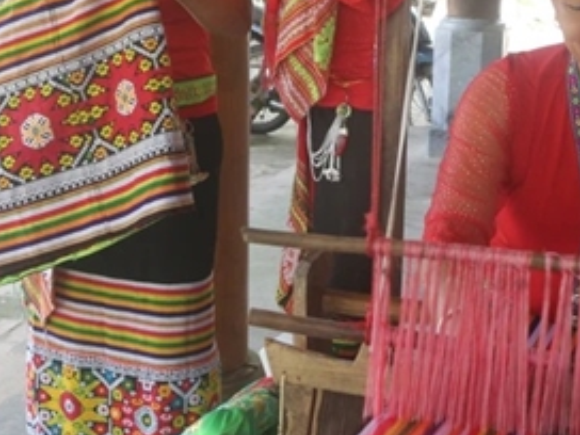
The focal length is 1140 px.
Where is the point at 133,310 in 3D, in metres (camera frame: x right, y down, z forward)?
(-0.32, 0.19, 2.45)

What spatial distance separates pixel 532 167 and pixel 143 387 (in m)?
1.06

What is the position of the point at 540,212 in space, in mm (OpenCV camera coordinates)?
(406, -8, 1833)

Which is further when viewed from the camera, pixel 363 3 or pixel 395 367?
pixel 363 3

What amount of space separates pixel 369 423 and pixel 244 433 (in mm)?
350

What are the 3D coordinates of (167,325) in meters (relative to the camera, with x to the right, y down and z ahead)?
(-0.25, 0.22, 2.43)

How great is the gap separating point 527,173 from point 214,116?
0.84 m

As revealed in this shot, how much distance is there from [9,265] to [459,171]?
38.1 inches

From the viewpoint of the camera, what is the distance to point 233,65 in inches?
121

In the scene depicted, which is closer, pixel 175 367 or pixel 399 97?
pixel 399 97

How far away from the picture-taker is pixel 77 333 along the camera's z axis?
2516 mm

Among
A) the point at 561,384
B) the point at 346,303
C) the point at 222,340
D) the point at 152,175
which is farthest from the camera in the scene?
the point at 222,340

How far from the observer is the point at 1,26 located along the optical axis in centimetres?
220

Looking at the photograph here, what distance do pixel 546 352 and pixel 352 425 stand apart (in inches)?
11.9

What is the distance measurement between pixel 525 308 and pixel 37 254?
43.8 inches

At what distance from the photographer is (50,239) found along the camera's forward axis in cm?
228

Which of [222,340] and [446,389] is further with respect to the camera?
[222,340]

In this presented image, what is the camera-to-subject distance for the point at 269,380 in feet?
6.31

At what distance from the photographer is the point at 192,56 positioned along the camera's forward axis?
2365 mm

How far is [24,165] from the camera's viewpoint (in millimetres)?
2246

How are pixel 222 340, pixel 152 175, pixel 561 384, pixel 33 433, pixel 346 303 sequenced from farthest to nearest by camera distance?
pixel 222 340 > pixel 33 433 > pixel 152 175 > pixel 346 303 > pixel 561 384

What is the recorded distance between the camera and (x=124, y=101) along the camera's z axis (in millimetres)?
2203

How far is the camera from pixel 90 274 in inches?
96.8
